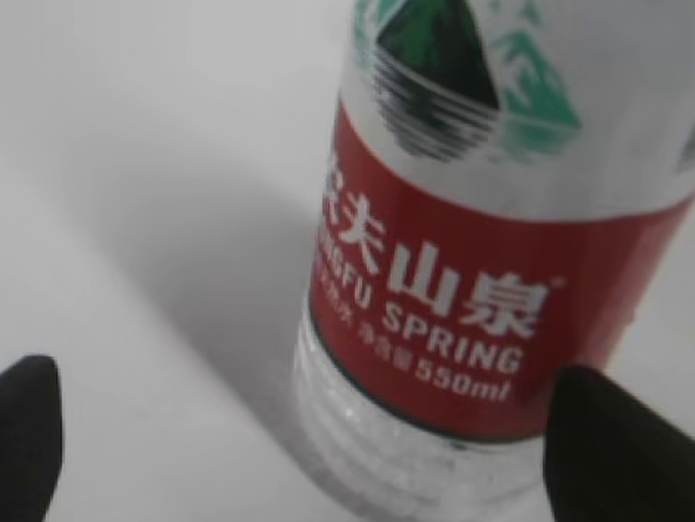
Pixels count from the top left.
The depth of the spot at pixel [476, 482] is 15.0 cm.
The scene depth at the spot at pixel [485, 425] is 13.2 cm.
The distance between the lens and the spot at pixel [676, 342] is 21.3 cm.
The real-world distance between the spot at pixel [485, 425] and the spot at pixel [476, 482] is approximately 2.3 cm.
The distance between the lens and the spot at pixel [352, 292] is 12.9 cm.
Out of the spot at pixel [145, 482] and the spot at pixel [255, 139], closest to the camera is the spot at pixel [145, 482].
